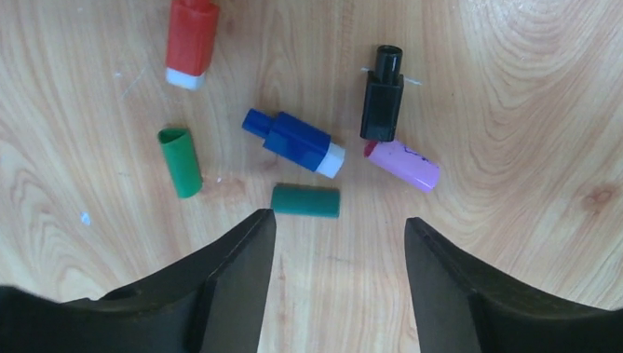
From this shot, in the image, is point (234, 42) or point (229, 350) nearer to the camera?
point (229, 350)

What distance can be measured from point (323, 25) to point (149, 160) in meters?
0.102

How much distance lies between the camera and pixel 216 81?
0.157 metres

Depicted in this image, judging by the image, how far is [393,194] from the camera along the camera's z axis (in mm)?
177

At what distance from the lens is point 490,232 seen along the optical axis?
0.182 m

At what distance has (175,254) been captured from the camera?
0.226 meters

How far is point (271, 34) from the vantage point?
0.468ft

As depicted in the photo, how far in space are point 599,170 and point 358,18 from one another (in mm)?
114

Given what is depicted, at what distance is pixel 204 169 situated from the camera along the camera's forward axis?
18.5cm

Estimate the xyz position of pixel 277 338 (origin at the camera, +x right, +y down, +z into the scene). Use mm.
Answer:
(-21, 105, 263)

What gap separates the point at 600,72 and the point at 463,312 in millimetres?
109

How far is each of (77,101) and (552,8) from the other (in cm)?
18.4

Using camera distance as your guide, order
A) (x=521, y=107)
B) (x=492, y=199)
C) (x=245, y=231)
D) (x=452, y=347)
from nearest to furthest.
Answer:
(x=452, y=347) → (x=245, y=231) → (x=521, y=107) → (x=492, y=199)

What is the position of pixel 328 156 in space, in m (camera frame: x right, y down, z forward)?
(0.007, -0.008, 0.158)

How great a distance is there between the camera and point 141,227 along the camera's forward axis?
0.216 metres

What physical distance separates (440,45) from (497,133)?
0.043m

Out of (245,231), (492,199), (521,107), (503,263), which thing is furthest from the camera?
(503,263)

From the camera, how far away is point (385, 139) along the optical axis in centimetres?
14.7

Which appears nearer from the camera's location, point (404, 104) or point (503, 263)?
point (404, 104)

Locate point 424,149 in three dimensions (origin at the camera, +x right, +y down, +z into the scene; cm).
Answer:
(4.6, -1.1, 16.0)

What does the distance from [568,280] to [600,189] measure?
0.059 m

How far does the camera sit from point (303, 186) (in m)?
0.182

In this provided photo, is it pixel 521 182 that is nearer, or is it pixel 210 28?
pixel 210 28
